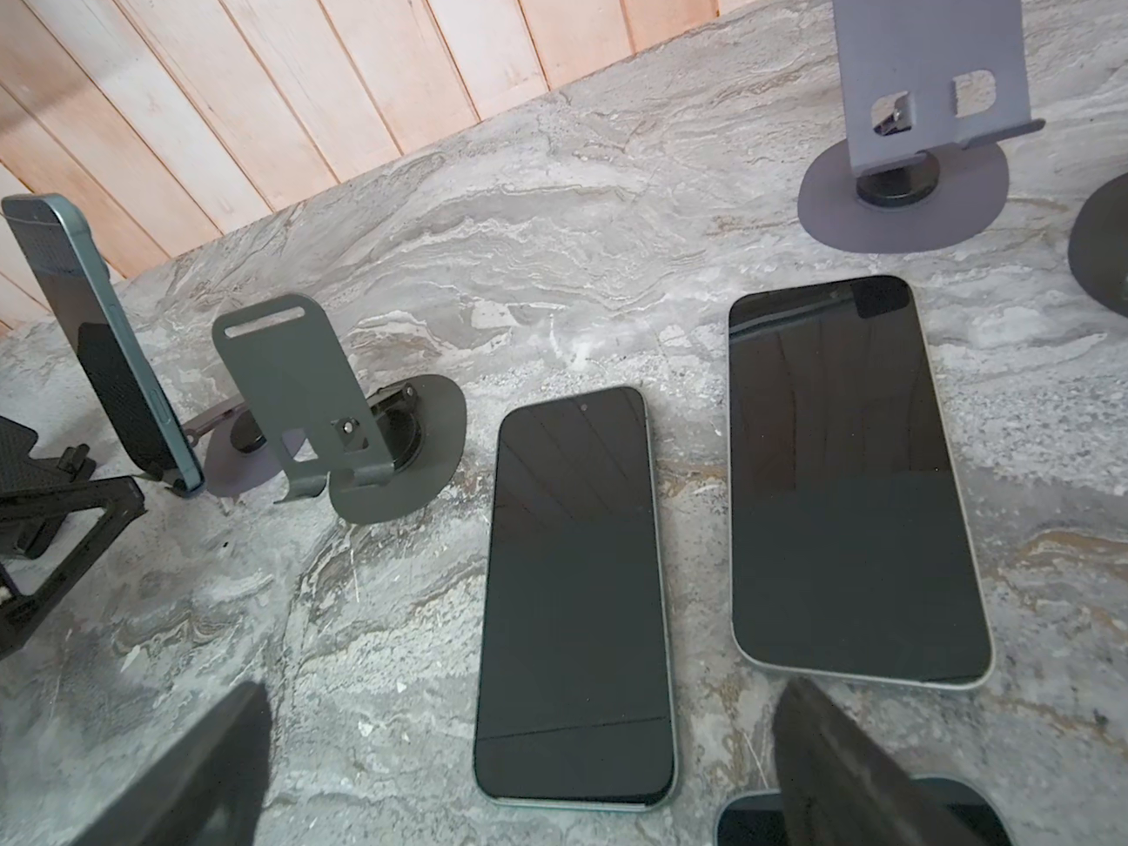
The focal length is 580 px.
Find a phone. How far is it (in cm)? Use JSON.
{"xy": [574, 731], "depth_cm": 19.5}
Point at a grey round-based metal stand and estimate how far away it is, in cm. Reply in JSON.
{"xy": [378, 503], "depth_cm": 29.3}
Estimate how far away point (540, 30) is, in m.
0.456
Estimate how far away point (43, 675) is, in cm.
32.2
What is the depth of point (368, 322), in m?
0.386
